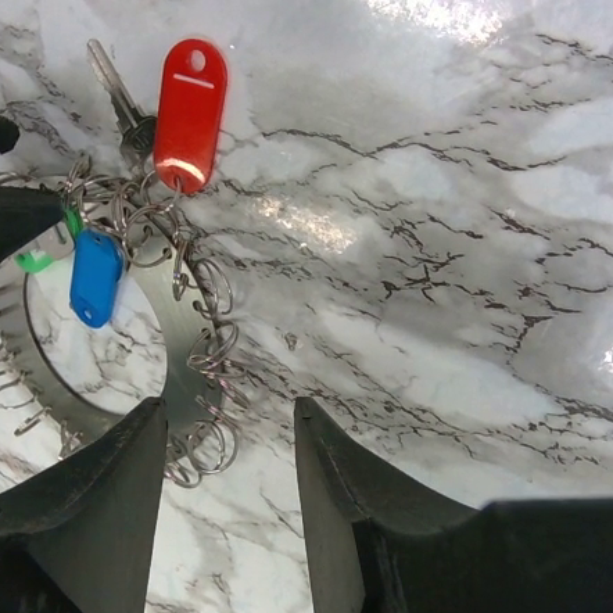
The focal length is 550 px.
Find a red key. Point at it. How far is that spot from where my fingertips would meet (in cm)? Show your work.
Where the fingertips would meet: pixel (228, 407), depth ≈ 14.9 cm
Red key: pixel (196, 76), depth ≈ 17.2 cm
Ahead = object depth - fingertip depth = 17.2 - 14.9 = 2.3 cm
Right of the fingertips ≈ -1.1 cm
Down from the fingertips ≈ -10.2 cm
Total distance = sqrt(ahead^2 + right^2 + down^2) = sqrt(2.3^2 + (-1.1)^2 + (-10.2)^2) = 10.5 cm
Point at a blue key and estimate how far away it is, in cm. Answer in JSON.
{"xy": [97, 271], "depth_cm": 22.2}
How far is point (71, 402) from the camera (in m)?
0.277
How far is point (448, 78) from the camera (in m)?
0.141
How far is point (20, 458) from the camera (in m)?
0.330
